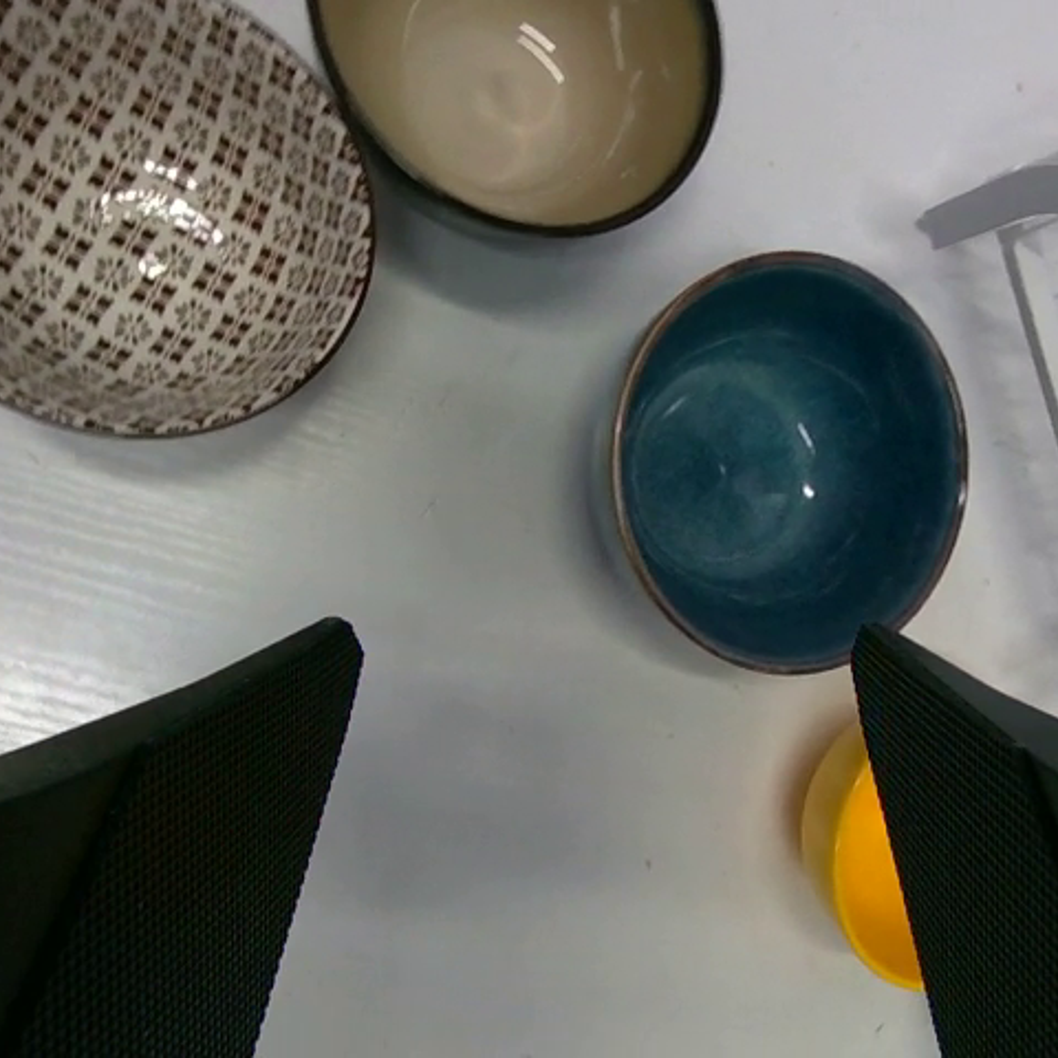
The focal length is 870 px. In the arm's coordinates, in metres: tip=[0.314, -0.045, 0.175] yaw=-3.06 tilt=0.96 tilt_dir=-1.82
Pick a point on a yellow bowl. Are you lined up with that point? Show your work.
Yellow bowl: at (838, 838)
Spot straight below the gripper: (420, 587)
Error right in the picture ≈ 0.140 m
Error up in the picture ≈ -0.090 m
Picture right, in the arm's axes = (cos(yaw), sin(yaw)) = (cos(-3.06), sin(-3.06)) = (-0.997, -0.082)
Picture up, in the arm's axes = (-sin(yaw), cos(yaw)) = (0.082, -0.997)
Move = error right × picture right + error up × picture up = 0.140 × (-0.997, -0.082) + (-0.090) × (0.082, -0.997) = (-0.147, 0.078) m
New position = tip + move = (0.314, -0.045) + (-0.147, 0.078) = (0.167, 0.033) m
Distance to move = √((-0.147)² + 0.078²) = 0.166 m
Lined up (within 0.02 m)? 0.166 ≥ 0.02, so no
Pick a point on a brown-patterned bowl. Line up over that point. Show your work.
Brown-patterned bowl: at (157, 221)
Spot straight below the gripper: (420, 587)
Error right in the picture ≈ -0.082 m
Error up in the picture ≈ 0.110 m
Picture right, in the arm's axes = (cos(yaw), sin(yaw)) = (cos(-3.06), sin(-3.06)) = (-0.997, -0.082)
Picture up, in the arm's axes = (-sin(yaw), cos(yaw)) = (0.082, -0.997)
Move = error right × picture right + error up × picture up = -0.082 × (-0.997, -0.082) + 0.110 × (0.082, -0.997) = (0.091, -0.103) m
New position = tip + move = (0.314, -0.045) + (0.091, -0.103) = (0.405, -0.148) m
Distance to move = √(0.091² + (-0.103)²) = 0.137 m
Lined up before moving (within 0.02 m)? 0.137 ≥ 0.02, so no
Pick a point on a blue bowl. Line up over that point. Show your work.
Blue bowl: at (787, 457)
Spot straight below the gripper: (420, 587)
Error right in the picture ≈ 0.145 m
Error up in the picture ≈ 0.051 m
Picture right, in the arm's axes = (cos(yaw), sin(yaw)) = (cos(-3.06), sin(-3.06)) = (-0.997, -0.082)
Picture up, in the arm's axes = (-sin(yaw), cos(yaw)) = (0.082, -0.997)
Move = error right × picture right + error up × picture up = 0.145 × (-0.997, -0.082) + 0.051 × (0.082, -0.997) = (-0.140, -0.063) m
New position = tip + move = (0.314, -0.045) + (-0.140, -0.063) = (0.174, -0.108) m
Distance to move = √((-0.140)² + (-0.063)²) = 0.154 m
Lined up before moving (within 0.02 m)? 0.154 ≥ 0.02, so no
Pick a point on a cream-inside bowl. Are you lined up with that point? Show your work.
Cream-inside bowl: at (543, 115)
Spot straight below the gripper: (420, 587)
Error right in the picture ≈ 0.037 m
Error up in the picture ≈ 0.167 m
Picture right, in the arm's axes = (cos(yaw), sin(yaw)) = (cos(-3.06), sin(-3.06)) = (-0.997, -0.082)
Picture up, in the arm's axes = (-sin(yaw), cos(yaw)) = (0.082, -0.997)
Move = error right × picture right + error up × picture up = 0.037 × (-0.997, -0.082) + 0.167 × (0.082, -0.997) = (-0.023, -0.170) m
New position = tip + move = (0.314, -0.045) + (-0.023, -0.170) = (0.291, -0.215) m
Distance to move = √((-0.023)² + (-0.170)²) = 0.172 m
Lined up (within 0.02 m)? 0.172 ≥ 0.02, so no
